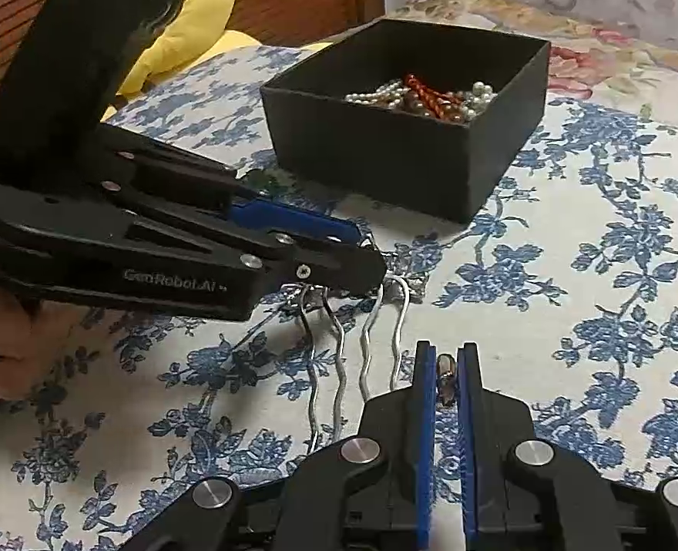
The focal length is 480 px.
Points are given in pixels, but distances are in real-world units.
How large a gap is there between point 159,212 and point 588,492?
0.132 meters

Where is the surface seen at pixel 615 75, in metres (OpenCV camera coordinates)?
(0.635, -0.474, 0.909)

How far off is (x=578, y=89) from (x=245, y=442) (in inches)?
39.78

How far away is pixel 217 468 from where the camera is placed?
165mm

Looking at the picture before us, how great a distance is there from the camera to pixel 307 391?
7.13 inches

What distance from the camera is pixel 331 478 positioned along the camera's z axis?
76 mm

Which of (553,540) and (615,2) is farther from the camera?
(615,2)

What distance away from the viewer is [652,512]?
0.059 m

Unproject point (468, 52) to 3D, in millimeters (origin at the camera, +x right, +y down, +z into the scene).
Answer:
(81, -148, 282)

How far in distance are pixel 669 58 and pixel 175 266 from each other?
1.335 metres

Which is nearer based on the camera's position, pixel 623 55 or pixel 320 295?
pixel 320 295

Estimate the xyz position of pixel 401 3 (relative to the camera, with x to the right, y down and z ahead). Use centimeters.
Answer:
(26.3, -137.7, 212.1)

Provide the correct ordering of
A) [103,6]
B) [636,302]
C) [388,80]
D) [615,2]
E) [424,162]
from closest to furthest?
[103,6]
[636,302]
[424,162]
[388,80]
[615,2]

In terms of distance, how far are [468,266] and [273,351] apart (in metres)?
0.094

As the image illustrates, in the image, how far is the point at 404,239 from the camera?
228 millimetres

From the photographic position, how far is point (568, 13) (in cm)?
167.0

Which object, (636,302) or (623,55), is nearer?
(636,302)

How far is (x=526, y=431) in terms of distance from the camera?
8.5cm

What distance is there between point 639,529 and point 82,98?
0.501 feet

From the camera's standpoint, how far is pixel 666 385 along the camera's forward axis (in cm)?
14.6

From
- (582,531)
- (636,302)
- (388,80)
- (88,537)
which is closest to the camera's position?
(582,531)

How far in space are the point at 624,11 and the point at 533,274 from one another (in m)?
2.020

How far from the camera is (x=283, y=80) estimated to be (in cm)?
25.9
